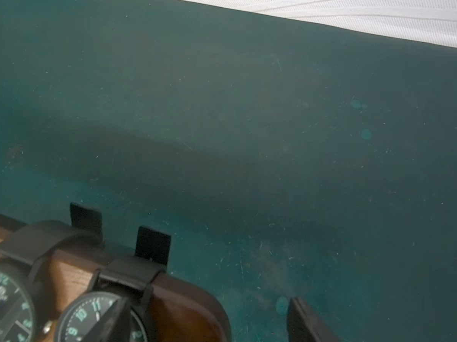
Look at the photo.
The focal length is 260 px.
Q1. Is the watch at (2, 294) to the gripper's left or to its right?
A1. left

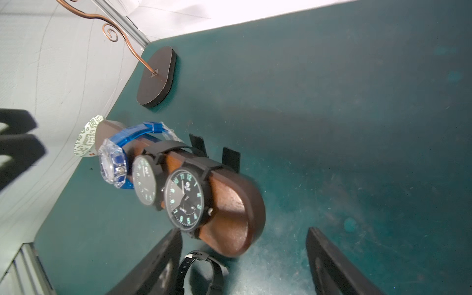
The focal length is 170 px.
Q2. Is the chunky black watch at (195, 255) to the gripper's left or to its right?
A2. left

